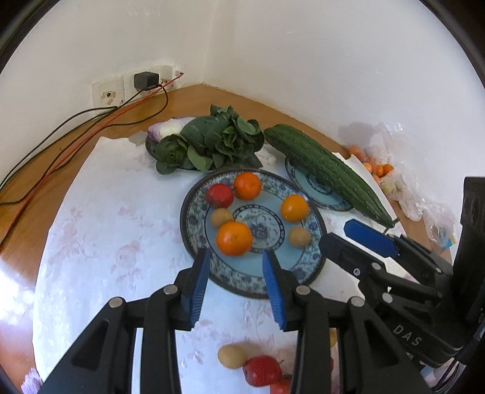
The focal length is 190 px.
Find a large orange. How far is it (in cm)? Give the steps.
Location: (235, 237)
Opposite edges: (216, 238), (252, 238)
Size in the image = 252 − 216 = 36 px
Actual size ≈ 3.4 cm
Depth = focal length × actual size / size in the image = 190 × 3.4 / 36 = 17.9 cm
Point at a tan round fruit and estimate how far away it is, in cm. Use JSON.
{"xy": [231, 356], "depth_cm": 11.2}
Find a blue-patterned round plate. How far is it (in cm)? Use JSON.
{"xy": [239, 275], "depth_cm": 17.2}
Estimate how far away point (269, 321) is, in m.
0.153
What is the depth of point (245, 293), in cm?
15.1
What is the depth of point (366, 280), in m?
0.086
